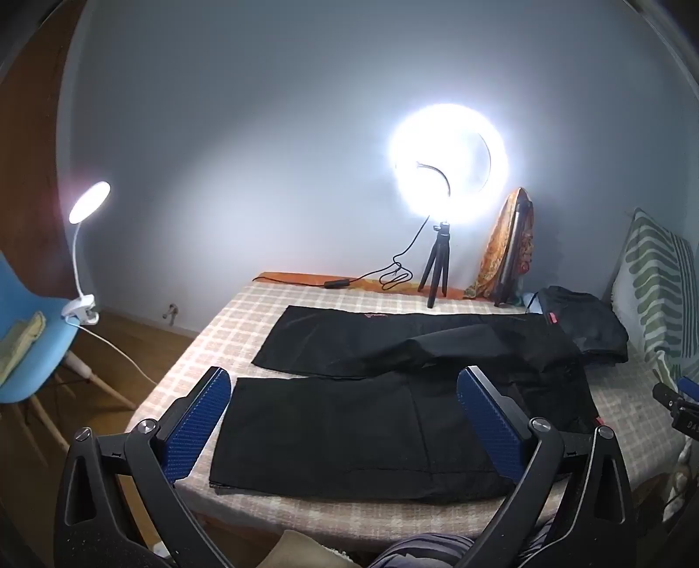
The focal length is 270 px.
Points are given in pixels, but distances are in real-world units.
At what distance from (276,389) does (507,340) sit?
428 millimetres

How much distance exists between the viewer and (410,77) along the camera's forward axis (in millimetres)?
458

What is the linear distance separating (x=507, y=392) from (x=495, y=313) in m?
0.269

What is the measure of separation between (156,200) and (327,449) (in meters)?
0.898

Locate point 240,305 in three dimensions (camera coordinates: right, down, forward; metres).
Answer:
(-0.242, 0.035, 0.594)

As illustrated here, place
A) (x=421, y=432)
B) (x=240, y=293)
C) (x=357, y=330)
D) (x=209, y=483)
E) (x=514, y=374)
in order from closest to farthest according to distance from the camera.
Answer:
(x=209, y=483), (x=421, y=432), (x=514, y=374), (x=357, y=330), (x=240, y=293)

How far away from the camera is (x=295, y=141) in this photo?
1.904 feet

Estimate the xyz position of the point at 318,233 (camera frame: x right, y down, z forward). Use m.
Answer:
(-0.068, -0.146, 0.688)

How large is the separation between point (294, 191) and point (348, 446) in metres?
0.579

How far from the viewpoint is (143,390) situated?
702 millimetres

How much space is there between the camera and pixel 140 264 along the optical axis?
0.860m

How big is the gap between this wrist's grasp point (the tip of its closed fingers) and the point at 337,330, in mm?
388

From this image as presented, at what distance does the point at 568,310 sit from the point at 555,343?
0.463 feet

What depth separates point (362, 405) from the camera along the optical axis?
355 mm

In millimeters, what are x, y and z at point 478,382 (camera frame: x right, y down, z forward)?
(51, 35, 90)

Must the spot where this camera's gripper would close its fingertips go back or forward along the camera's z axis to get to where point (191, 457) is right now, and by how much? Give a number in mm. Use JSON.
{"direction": "back", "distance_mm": 62}

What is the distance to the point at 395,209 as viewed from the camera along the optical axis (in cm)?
62.5

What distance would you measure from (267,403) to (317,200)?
0.485 metres

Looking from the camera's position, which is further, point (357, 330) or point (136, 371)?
point (136, 371)

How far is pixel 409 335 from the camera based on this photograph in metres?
0.503

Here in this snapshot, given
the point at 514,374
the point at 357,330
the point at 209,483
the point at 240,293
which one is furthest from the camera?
the point at 240,293

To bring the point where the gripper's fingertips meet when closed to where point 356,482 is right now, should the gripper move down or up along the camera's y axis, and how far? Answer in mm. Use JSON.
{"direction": "down", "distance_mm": 184}

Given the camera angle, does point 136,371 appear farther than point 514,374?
Yes

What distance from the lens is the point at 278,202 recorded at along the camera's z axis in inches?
26.15

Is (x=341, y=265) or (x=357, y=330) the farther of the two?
(x=341, y=265)

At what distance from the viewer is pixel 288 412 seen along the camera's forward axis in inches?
13.35

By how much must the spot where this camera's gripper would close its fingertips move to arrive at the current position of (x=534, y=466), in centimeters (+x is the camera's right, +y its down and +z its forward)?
(4.9, 1.1, -8.5)
